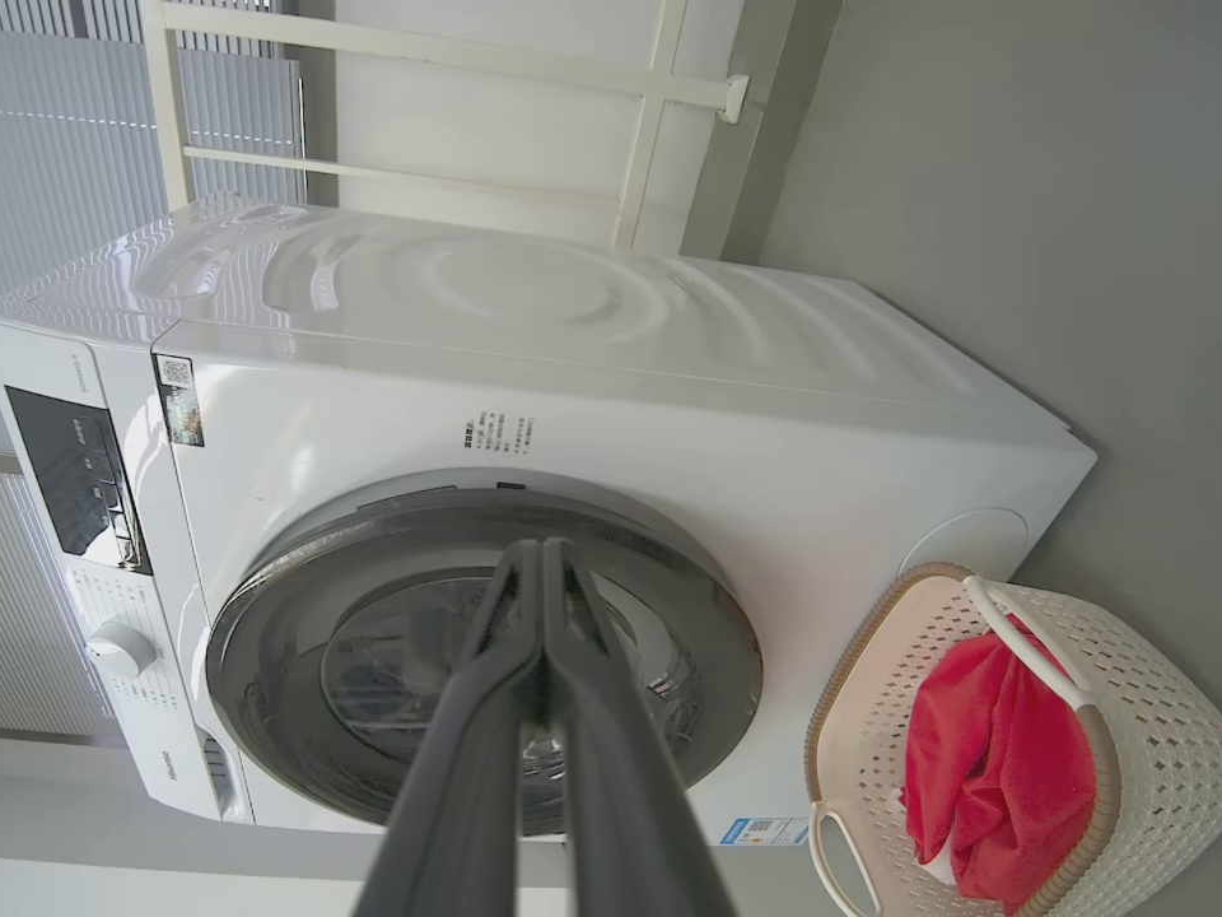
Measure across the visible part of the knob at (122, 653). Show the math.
Physical size ≈ 5.7 cm
Edges: (97, 628), (140, 671)
Size in pixels = sqrt((140 - 97)^2 + (671 - 628)^2) = 61 px
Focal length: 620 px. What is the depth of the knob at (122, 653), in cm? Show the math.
Distance = focal length * physical size / size in pixels = 620 * 5.7 / 61 = 57.9 cm
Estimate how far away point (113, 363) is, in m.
0.427
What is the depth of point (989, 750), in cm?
44.5
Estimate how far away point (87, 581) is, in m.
0.555
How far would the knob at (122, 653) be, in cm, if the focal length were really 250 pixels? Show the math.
Distance = focal length * physical size / size in pixels = 250 * 5.7 / 61 = 23.4 cm
